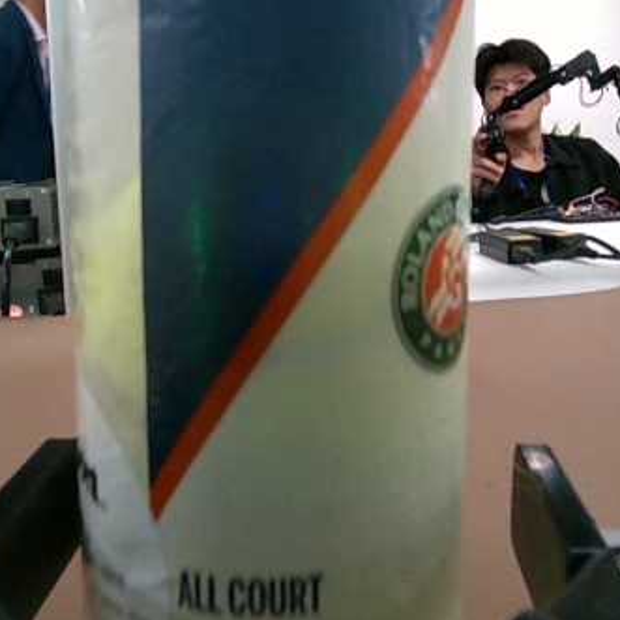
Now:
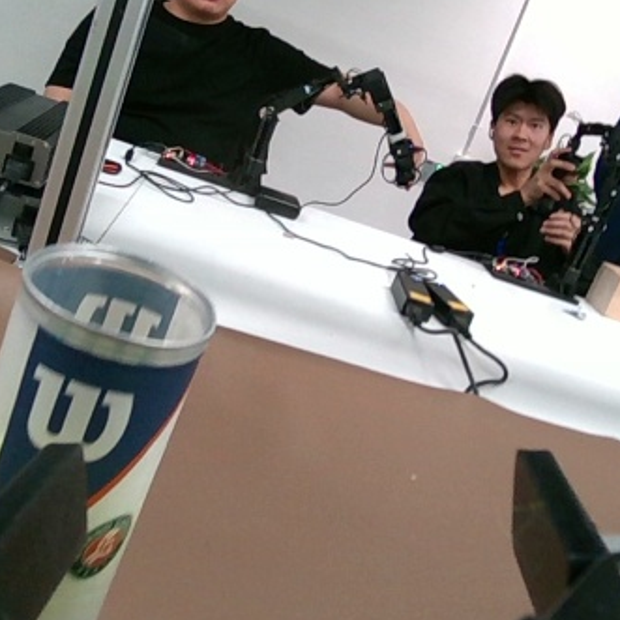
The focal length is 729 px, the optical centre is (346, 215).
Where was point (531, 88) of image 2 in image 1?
[502, 50]
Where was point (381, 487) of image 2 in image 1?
out of view
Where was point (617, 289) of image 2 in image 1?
out of view
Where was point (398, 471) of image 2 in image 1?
out of view
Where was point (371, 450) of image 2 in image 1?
[598, 347]
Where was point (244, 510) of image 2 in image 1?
[507, 436]
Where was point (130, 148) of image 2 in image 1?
hidden
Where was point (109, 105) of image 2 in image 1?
hidden
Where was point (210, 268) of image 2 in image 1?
hidden
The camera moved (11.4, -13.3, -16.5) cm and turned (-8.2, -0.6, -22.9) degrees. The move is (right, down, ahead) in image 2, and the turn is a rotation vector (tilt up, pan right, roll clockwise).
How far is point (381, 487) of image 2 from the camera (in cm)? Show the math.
In image 1: out of view, so can't triangulate
Depth by eye: about 59.9 cm
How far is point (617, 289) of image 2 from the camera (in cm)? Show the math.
In image 1: out of view, so can't triangulate
Depth by eye: about 146.6 cm
